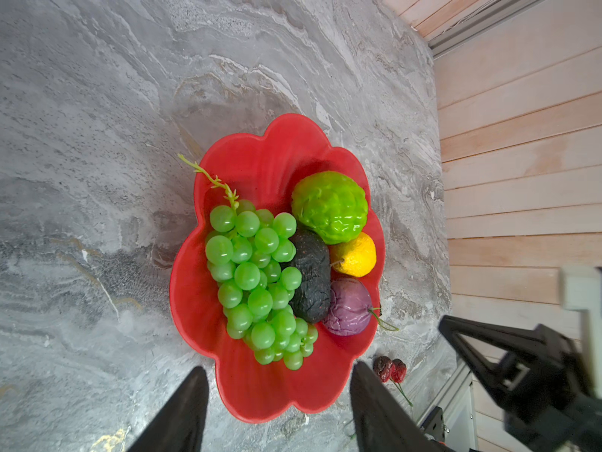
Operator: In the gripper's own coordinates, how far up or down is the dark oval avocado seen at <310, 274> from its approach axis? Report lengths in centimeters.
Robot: In the tool frame, the vertical correction needed to align with the dark oval avocado seen at <310, 274> is 4.5 centimeters down.
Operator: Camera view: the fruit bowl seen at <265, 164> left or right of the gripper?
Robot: The fruit bowl seen at <265, 164> lies to the gripper's left.
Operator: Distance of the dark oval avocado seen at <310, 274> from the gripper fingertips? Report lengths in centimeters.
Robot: The gap between the jaw tips and the dark oval avocado seen at <310, 274> is about 13.7 centimeters.
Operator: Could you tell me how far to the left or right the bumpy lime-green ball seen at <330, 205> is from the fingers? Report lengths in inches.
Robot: The side offset from the fingertips to the bumpy lime-green ball seen at <330, 205> works out to 2.0 inches right.
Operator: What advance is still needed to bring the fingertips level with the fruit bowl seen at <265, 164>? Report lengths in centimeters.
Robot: For the fingertips to be even with the fruit bowl seen at <265, 164>, the arm must advance 17.6 centimeters.
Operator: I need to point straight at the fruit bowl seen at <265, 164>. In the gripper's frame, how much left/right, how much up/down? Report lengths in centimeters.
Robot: To center the fruit bowl seen at <265, 164> on the tool axis, the gripper moves 1.0 centimeters left and 3.5 centimeters up.
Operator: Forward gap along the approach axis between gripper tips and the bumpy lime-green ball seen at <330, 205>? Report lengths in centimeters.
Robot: For the fingertips to be even with the bumpy lime-green ball seen at <330, 205>, the arm must advance 15.8 centimeters.
